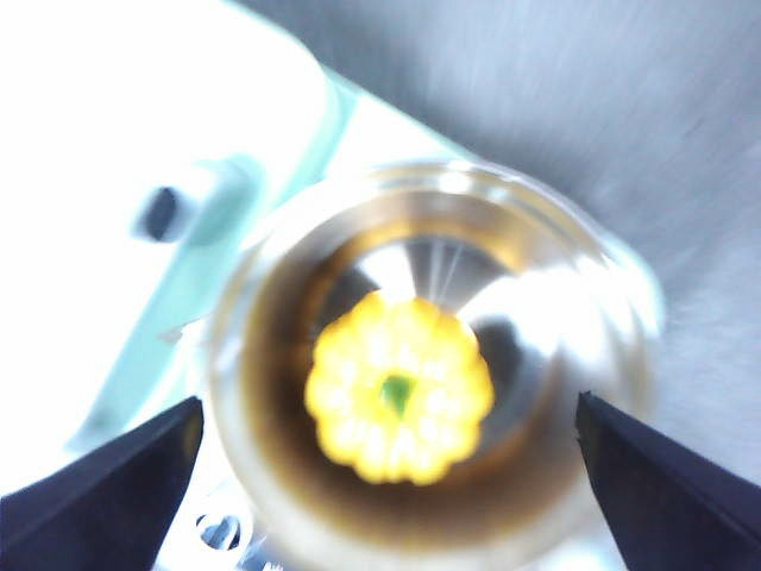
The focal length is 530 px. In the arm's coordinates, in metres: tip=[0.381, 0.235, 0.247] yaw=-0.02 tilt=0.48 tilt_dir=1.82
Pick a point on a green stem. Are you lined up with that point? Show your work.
Green stem: at (398, 389)
Where the gripper would land: (422, 377)
Error right in the image ≈ -0.010 m
Error up in the image ≈ -0.006 m
Image right, in the arm's axes = (cos(yaw), sin(yaw)) = (cos(-0.02), sin(-0.02)) = (1.000, -0.020)
Image up, in the arm's axes = (-sin(yaw), cos(yaw)) = (0.020, 1.000)
Move = error right · image right + error up · image up = -0.010 · (1.000, -0.020) + (-0.006) · (0.020, 1.000) = (-0.010, -0.006) m
Target = tip + move = (0.381, 0.235) + (-0.010, -0.006) = (0.371, 0.229) m
Distance to move = √((-0.010)² + (-0.006)²) = 0.012 m
Lined up (within 0.02 m)? 0.012 < 0.02, so yes
